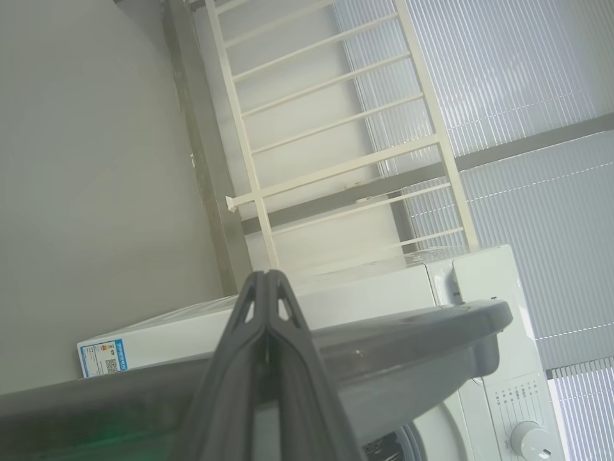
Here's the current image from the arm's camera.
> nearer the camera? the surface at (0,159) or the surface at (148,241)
surface at (0,159)
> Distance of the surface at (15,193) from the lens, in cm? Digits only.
52.3
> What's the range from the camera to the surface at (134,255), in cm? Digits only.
77.0
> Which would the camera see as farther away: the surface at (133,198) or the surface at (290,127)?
surface at (290,127)
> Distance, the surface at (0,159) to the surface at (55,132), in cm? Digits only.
15.6
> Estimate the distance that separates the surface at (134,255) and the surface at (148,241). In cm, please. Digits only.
7.4
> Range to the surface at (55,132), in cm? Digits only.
63.5
